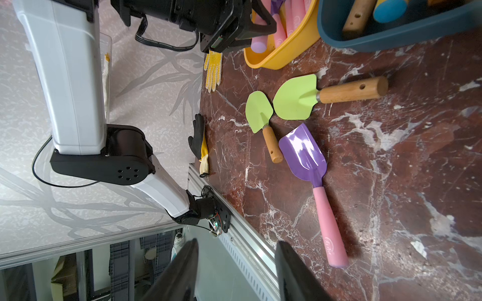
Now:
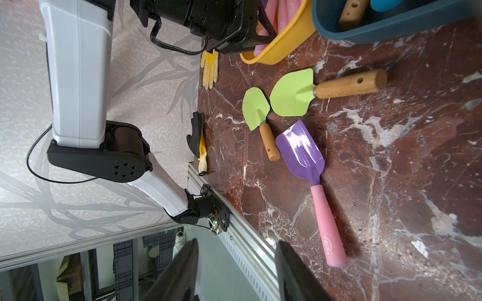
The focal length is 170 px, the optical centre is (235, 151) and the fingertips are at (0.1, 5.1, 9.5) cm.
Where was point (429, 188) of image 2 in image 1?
[428, 191]
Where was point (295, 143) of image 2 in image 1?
[298, 146]
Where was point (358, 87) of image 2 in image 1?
[360, 93]
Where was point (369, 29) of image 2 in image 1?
[371, 39]
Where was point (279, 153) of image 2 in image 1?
[281, 155]
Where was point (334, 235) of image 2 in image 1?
[336, 236]
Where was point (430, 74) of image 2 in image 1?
[429, 83]
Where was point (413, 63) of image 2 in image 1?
[413, 72]
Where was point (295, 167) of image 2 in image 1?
[297, 169]
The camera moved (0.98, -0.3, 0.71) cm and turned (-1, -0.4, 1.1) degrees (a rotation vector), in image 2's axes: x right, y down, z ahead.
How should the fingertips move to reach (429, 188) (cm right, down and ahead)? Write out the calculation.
Same point in image 1: (428, 191)
Lens distortion: small
With the camera's turn undone = (428, 191) rotated by (1, 0.4, -1.1) degrees = (431, 184)
Parallax in y = 184 - 188 = -4 px, too small to triangulate
Depth ≈ 17.4 cm
Right of the camera ≈ 20.0 cm
Down from the camera ≈ 3.6 cm
From the fingertips = (right, down, depth) - fingertips = (20.0, 3.6, 17.4) - (0.1, 5.1, 9.5) = (19.9, -1.5, 7.9) cm
Between the fingers? no
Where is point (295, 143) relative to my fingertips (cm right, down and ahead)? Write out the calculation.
Same point in image 1: (298, 146)
Lens distortion: small
With the camera's turn undone = (298, 146) rotated by (1, 0.4, -1.1) degrees = (299, 142)
Parallax in x = 299 - 295 = 4 px, too small to triangulate
Depth ≈ 29.0 cm
Right of the camera = (x - centre x) × depth / focal length = (295 - 235) × 29.0 / 170 = 10.2 cm
Down from the camera = (y - centre y) × depth / focal length = (143 - 151) × 29.0 / 170 = -1.4 cm
From the fingertips = (right, down, depth) - fingertips = (10.2, -1.4, 29.0) - (0.1, 5.1, 9.5) = (10.1, -6.5, 19.5) cm
Between the fingers? no
